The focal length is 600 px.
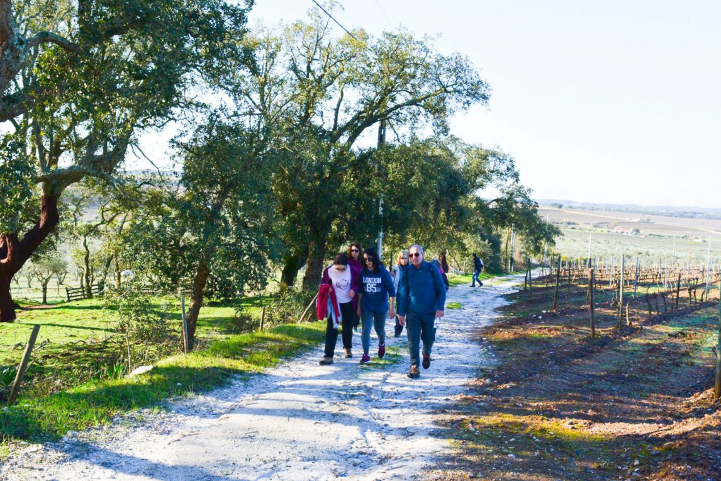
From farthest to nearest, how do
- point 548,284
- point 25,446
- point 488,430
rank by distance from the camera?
point 548,284
point 488,430
point 25,446

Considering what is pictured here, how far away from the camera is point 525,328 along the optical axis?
15.4 m

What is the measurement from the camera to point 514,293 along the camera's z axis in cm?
3104

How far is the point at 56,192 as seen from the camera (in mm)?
17988

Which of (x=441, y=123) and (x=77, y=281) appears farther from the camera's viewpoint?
(x=77, y=281)

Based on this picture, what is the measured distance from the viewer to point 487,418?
6.86m

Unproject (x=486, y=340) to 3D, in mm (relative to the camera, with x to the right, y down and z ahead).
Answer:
(2829, 2261, 13603)

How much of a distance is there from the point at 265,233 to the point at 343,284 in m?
8.23

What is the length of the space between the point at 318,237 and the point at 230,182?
22.6 ft

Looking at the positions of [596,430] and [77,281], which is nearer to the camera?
[596,430]

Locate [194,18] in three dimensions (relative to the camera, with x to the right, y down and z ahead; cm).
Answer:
(-350, -467, 1253)

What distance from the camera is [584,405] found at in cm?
781

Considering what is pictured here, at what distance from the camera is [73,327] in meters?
24.0

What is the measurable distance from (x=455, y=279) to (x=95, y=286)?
22466mm

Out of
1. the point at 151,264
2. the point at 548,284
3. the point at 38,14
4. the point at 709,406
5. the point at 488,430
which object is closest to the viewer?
the point at 488,430

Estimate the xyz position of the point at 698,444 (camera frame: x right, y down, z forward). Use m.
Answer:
(3.18, 1.92, 5.70)

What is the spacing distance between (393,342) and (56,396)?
6.96 meters

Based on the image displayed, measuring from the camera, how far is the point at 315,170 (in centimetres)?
2094

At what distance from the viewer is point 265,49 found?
874 inches

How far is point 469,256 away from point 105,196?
3257 cm

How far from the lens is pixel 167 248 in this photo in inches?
608

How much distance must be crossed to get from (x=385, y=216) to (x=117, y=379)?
14889 millimetres

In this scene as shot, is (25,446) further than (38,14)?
No
